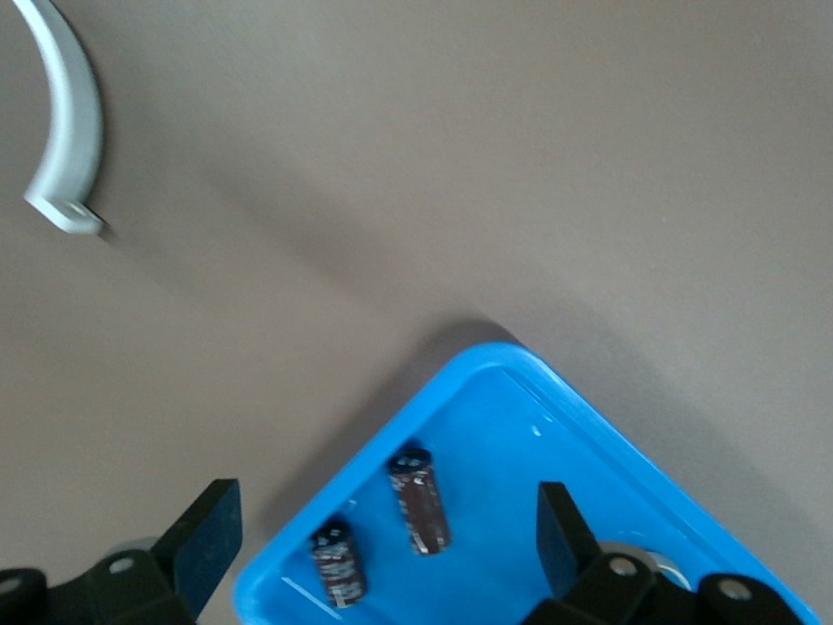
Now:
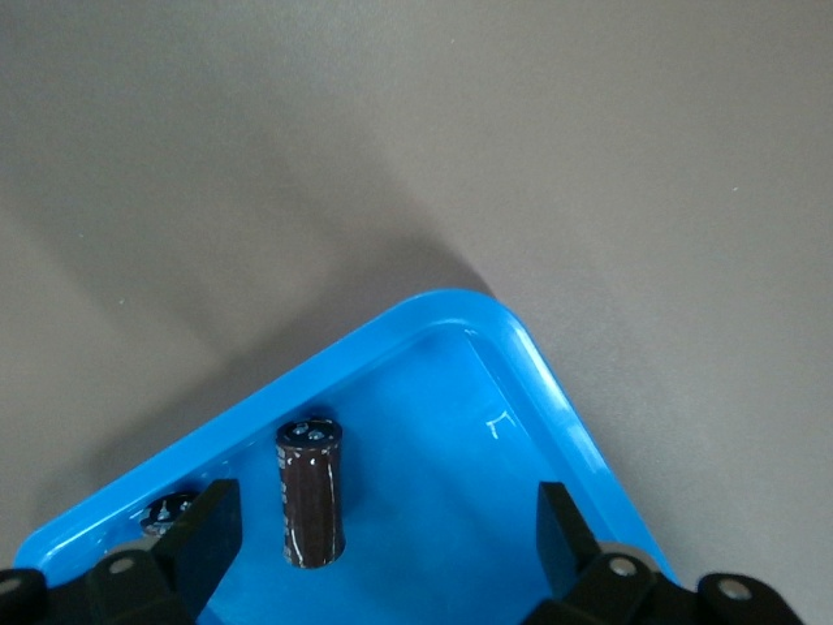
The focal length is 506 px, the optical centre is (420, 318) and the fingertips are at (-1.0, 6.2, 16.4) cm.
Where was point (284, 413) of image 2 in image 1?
[391, 453]
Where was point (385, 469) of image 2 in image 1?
[466, 475]
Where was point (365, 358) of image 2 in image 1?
[436, 404]
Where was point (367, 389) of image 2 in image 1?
[443, 423]
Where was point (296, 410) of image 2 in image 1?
[396, 449]
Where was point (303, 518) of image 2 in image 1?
[420, 521]
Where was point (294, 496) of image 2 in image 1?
[410, 508]
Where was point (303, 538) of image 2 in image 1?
[423, 535]
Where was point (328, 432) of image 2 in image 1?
[422, 459]
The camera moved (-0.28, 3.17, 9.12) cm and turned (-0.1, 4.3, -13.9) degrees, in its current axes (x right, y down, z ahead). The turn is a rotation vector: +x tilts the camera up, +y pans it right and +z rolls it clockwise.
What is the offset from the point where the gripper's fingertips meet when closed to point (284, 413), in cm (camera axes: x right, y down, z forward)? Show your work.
Same point in image 1: (391, 453)
Lens distortion: small
With the camera's turn undone = (391, 453) rotated by (0.1, -4.3, 13.9) degrees = (321, 438)
Disparity in x = 321 − 284 = 37 px
Pixels from centre = 321 − 420 = -99 px
Depth = (focal length × move right − pixels from centre × move ahead) ÷ disparity = (506 × (-0.28) − (-99) × 9.12) ÷ 37 = (-141.68 − (-902.88)) ÷ 37 = 761.2 ÷ 37 = 20.6 cm
Right of the camera = (x − centre x) × depth ÷ focal length = (284 − 420) × 20.6 ÷ 506 = -5.5 cm
Down from the camera = (y − centre y) × depth ÷ focal length = (413 − 318) × 20.6 ÷ 506 = 3.9 cm
Offset = (right, down, depth) − fingertips = (-5.5, 3.9, 20.6) − (-1.0, 6.2, 16.4) = (-4.5, -2.3, 4.2) cm
Between the fingers? no
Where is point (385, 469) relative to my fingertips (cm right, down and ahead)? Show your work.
Same point in image 1: (466, 475)
Lens distortion: small
With the camera's turn undone = (466, 475) rotated by (0.1, -4.3, 13.9) degrees = (389, 476)
Disparity in y = 476 − 469 = 7 px, too small to triangulate
Depth ≈ 24.5 cm
Right of the camera = (x − centre x) × depth ÷ focal length = (385 − 420) × 24.5 ÷ 506 = -1.7 cm
Down from the camera = (y − centre y) × depth ÷ focal length = (469 − 318) × 24.5 ÷ 506 = 7.3 cm
Offset = (right, down, depth) − fingertips = (-1.7, 7.3, 24.5) − (-1.0, 6.2, 16.4) = (-0.7, 1.1, 8.1) cm
Between the fingers? no
